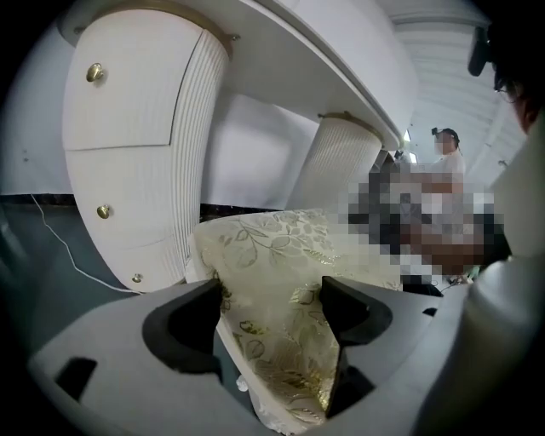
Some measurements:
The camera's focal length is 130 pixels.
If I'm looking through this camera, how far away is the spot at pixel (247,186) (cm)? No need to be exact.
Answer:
84 cm.
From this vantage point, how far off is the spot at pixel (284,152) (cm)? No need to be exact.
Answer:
80 cm.
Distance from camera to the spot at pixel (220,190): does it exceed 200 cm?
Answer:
No.
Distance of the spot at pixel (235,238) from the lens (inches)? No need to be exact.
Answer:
5 in.
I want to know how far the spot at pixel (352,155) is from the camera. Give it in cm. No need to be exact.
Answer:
44 cm.
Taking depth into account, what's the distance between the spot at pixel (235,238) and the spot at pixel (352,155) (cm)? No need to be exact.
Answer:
55 cm.
